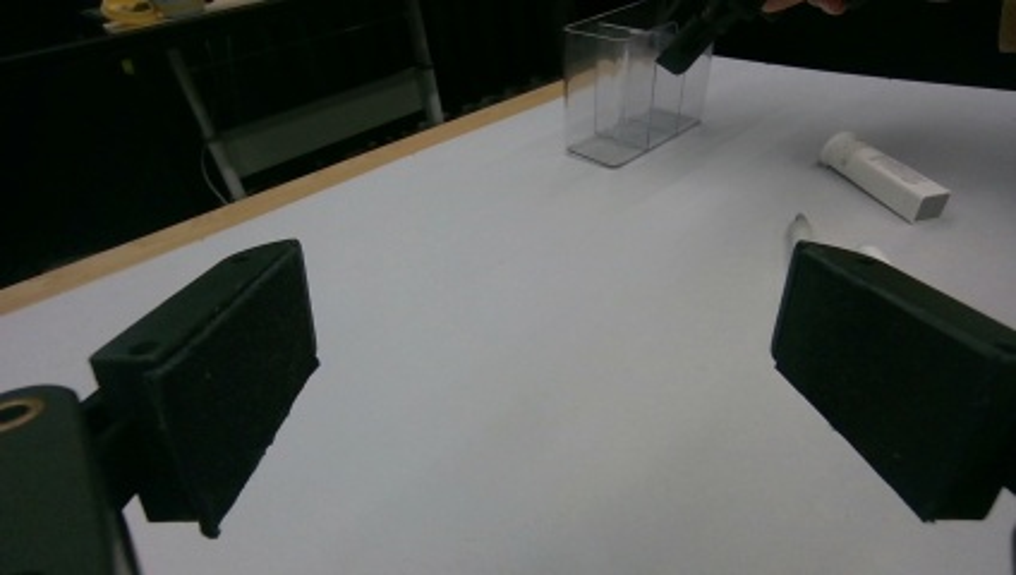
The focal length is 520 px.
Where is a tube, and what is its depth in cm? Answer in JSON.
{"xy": [883, 176], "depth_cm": 32.9}
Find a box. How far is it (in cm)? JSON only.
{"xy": [636, 82], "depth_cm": 39.7}
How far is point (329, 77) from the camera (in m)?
1.918
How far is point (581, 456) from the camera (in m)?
0.214
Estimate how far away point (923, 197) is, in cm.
30.3
